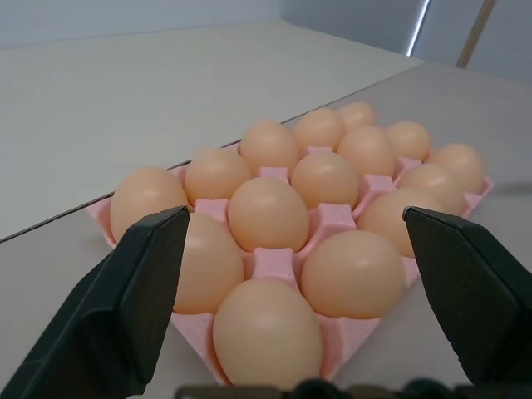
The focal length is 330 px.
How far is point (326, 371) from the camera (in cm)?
12.0
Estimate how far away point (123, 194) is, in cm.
16.0
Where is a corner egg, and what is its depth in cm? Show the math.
Location: (268, 332)
Opposite edges: (213, 333), (320, 333)
Size in the image = 320 − 213 = 107 px
Real size ≈ 3.9 cm
Distance = focal length × real size ÷ size in the image = 330 × 3.9 ÷ 107 = 12.0 cm
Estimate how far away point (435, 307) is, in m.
0.09
